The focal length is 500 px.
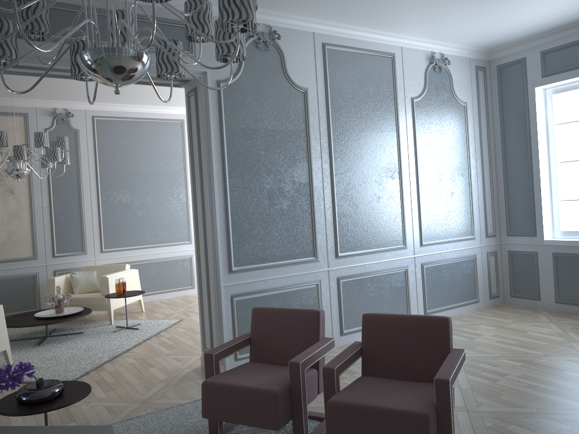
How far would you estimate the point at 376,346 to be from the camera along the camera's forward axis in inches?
101

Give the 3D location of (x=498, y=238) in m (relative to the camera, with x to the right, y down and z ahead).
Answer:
(2.28, 0.33, 5.48)

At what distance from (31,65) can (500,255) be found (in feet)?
15.7

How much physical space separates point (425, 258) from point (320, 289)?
4.16 ft

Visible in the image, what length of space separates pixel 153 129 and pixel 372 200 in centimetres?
392

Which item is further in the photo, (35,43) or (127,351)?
(127,351)

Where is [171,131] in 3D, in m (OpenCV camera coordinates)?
(-1.72, -1.12, 7.29)

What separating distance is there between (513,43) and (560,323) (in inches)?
111

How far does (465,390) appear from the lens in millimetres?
3127

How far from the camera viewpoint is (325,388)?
2.31 meters

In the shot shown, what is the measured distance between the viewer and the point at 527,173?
204 inches

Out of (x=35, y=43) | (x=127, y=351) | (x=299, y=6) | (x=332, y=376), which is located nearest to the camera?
(x=35, y=43)

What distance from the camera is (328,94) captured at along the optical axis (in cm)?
426

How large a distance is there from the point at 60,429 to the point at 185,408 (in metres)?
1.15

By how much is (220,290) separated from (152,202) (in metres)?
3.78

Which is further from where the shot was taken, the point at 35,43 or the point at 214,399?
the point at 214,399

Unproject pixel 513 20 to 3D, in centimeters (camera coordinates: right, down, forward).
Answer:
(201, -168, 448)

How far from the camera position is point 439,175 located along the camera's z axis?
500cm

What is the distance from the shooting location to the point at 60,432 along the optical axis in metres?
2.01

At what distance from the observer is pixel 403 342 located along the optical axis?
251 centimetres

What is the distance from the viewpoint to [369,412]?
2.09m

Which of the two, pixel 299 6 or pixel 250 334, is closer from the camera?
pixel 250 334

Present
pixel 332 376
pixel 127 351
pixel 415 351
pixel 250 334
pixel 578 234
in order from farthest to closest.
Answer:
pixel 578 234 → pixel 127 351 → pixel 250 334 → pixel 415 351 → pixel 332 376
